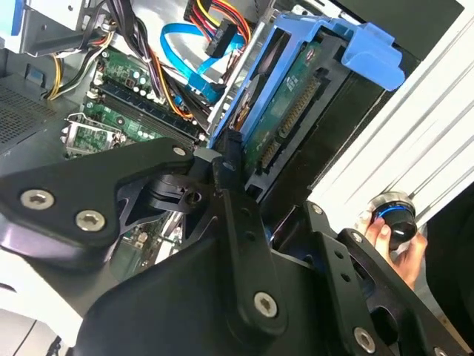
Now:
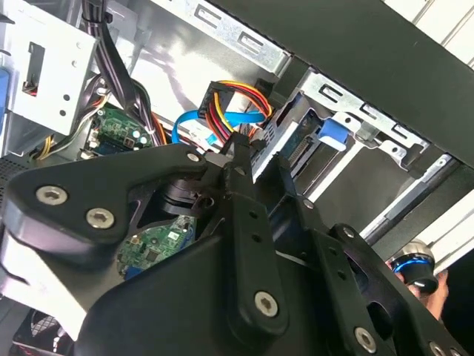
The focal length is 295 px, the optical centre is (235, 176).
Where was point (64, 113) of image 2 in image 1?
[71, 8]
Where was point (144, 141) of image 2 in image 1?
[143, 81]
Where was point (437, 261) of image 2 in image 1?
[417, 214]
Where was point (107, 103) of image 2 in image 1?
[110, 45]
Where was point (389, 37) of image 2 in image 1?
out of view
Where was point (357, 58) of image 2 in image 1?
out of view
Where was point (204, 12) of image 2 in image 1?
out of view
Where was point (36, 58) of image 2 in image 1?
out of view
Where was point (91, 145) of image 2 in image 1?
[96, 83]
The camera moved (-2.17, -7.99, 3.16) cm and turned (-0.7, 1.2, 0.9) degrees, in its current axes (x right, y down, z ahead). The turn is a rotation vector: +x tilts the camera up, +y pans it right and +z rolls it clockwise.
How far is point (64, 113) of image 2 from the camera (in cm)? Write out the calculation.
Same point in image 1: (71, 8)
Lens distortion: small
Corrected for the turn = (71, 8) rotated by (0.7, -1.2, -0.9) degrees = (59, 4)
Shift in y = 4 - 113 = -109 px
Pixels from centre = 4 - 176 = -172 px
Depth = (focal length * move down - pixels from centre * move ahead) / shift = (295 * (-7.99) - (-172) * 3.16) / (-109) = (-2357.05 - (-543.52)) / (-109) = -1813.53 / (-109) = 16.6 cm
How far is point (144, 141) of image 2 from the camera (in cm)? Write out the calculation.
Same point in image 1: (143, 81)
Lens distortion: small
Corrected for the turn = (143, 81) rotated by (0.7, -1.2, -0.9) degrees = (134, 78)
Shift in y = 78 - 141 = -63 px
Pixels from centre = 78 - 176 = -98 px
Depth = (focal length * move down - pixels from centre * move ahead) / shift = (295 * (-7.99) - (-98) * 3.16) / (-63) = (-2357.05 - (-309.68)) / (-63) = -2047.37 / (-63) = 32.5 cm
